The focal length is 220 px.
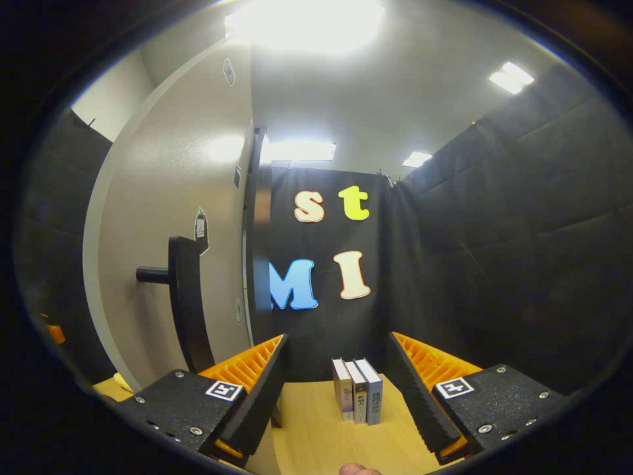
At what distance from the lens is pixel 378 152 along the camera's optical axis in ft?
8.282

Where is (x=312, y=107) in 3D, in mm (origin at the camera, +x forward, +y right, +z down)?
(1783, -83, -1495)

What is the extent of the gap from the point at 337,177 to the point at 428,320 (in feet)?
3.085

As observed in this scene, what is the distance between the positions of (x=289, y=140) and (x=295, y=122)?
35.2cm

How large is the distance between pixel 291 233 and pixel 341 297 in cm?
38.7

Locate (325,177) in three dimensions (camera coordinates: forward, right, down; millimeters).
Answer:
(1139, 45, -382)

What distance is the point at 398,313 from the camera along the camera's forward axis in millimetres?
755

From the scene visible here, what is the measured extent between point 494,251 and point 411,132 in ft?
7.323

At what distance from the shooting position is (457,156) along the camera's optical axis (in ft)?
1.972

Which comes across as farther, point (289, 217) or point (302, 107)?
point (302, 107)

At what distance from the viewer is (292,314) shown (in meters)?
0.796

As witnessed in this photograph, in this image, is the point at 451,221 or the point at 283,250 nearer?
the point at 451,221

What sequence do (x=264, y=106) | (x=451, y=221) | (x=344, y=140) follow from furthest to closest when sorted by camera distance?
(x=344, y=140), (x=264, y=106), (x=451, y=221)

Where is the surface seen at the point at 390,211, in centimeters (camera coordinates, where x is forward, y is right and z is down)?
(104.9, 38.1, -15.7)

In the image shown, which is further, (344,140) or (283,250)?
(344,140)

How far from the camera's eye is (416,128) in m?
1.954

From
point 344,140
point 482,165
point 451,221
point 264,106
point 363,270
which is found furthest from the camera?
point 344,140

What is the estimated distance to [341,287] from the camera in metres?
0.863

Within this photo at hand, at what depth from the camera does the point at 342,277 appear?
887mm

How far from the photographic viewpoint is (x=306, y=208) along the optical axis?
102.2 centimetres

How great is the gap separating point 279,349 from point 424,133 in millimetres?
2731

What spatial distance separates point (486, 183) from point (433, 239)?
1.120ft

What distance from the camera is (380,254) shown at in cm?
94.8
